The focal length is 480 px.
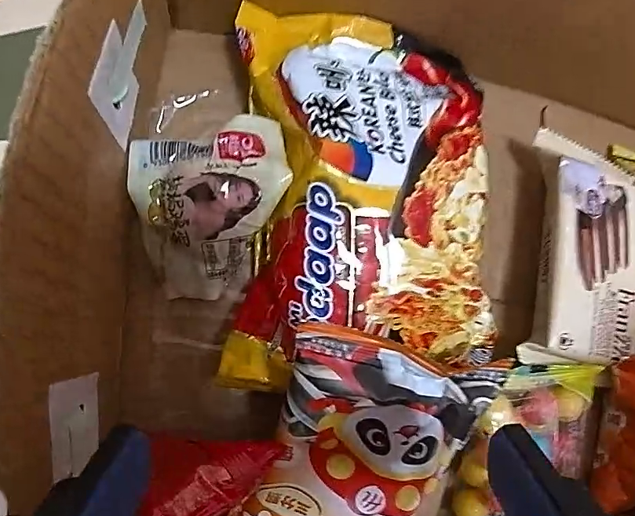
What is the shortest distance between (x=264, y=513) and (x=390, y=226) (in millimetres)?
119

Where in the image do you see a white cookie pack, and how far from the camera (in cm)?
[595,255], 20.3 cm

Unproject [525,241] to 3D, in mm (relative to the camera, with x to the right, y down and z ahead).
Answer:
(106, -10, 230)

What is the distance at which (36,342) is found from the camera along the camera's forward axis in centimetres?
10.8

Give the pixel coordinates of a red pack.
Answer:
(195, 483)

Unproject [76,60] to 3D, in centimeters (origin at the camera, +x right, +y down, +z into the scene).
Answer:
(-6.8, -5.7, 11.6)

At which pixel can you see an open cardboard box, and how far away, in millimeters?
(61, 249), 124 millimeters

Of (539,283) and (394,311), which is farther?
(539,283)

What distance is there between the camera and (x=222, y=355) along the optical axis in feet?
0.570

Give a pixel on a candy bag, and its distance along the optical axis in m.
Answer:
[539, 421], 0.188 m

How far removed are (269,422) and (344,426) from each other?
4.7 cm

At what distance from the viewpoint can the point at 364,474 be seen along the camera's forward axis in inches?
6.42

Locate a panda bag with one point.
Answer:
(376, 453)

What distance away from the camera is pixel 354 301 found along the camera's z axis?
0.549 ft

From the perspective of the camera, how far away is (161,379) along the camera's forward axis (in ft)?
0.615

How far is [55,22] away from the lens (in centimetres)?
10.2

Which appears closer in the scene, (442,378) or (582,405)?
(442,378)

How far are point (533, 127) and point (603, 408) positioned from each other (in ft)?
0.518

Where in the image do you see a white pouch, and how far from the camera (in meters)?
(210, 200), 0.170 meters

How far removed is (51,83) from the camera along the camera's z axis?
0.346 ft

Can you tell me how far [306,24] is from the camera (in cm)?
19.6

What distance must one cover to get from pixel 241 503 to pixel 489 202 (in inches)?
6.98

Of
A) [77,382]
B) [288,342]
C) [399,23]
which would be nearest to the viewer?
[77,382]
